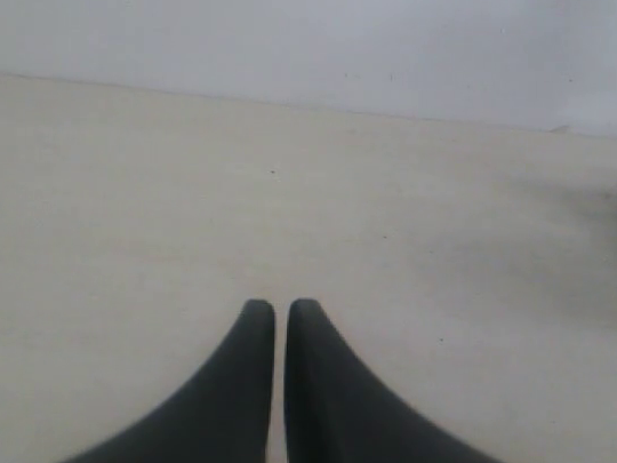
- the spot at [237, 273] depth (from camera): 41 cm
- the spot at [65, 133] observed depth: 54 cm
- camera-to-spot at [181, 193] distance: 48 cm
